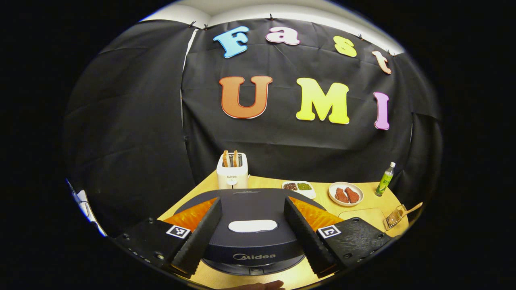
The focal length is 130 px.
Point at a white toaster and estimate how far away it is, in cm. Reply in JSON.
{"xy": [232, 173], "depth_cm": 45.0}
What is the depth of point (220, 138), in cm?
73.5
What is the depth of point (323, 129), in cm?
63.7
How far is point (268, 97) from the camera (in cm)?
63.6
